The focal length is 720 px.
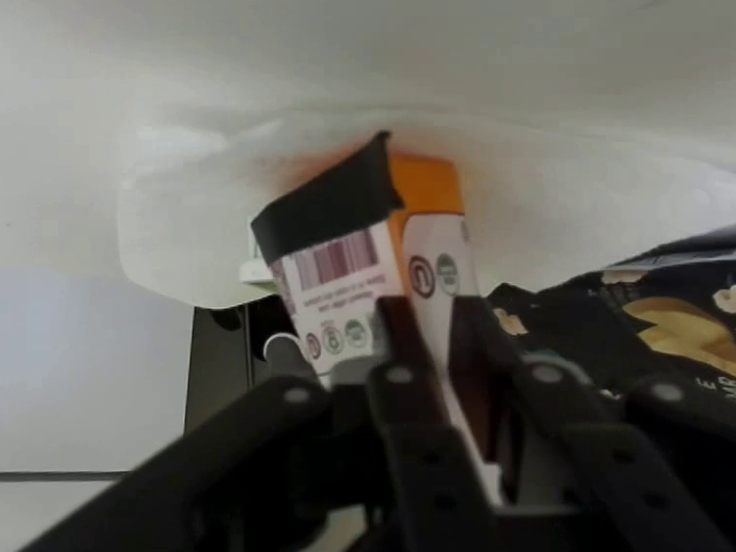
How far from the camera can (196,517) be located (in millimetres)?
92

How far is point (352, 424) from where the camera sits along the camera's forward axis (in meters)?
0.122

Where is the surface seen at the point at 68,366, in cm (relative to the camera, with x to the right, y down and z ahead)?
(-49.9, 15.1, 115.6)

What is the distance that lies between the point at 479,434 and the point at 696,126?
0.093 meters

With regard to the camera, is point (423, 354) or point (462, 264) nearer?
point (423, 354)

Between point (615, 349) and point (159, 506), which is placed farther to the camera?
point (615, 349)

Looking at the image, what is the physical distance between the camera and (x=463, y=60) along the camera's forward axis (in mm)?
143

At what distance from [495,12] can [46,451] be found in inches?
47.30

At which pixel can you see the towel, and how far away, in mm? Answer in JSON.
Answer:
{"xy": [176, 230], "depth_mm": 295}

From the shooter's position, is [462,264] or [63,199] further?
[63,199]

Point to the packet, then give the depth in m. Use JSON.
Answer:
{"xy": [342, 280], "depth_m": 0.182}

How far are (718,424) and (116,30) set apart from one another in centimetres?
12.4

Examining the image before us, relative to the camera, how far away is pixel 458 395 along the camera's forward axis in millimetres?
163

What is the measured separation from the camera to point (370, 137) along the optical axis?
176 mm

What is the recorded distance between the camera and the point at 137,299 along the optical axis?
1.213 m

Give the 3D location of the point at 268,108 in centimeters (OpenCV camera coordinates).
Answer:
(-2.4, -4.0, 17.1)

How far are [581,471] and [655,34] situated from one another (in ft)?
0.260

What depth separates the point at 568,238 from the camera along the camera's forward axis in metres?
0.263

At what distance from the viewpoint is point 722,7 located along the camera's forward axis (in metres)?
0.122
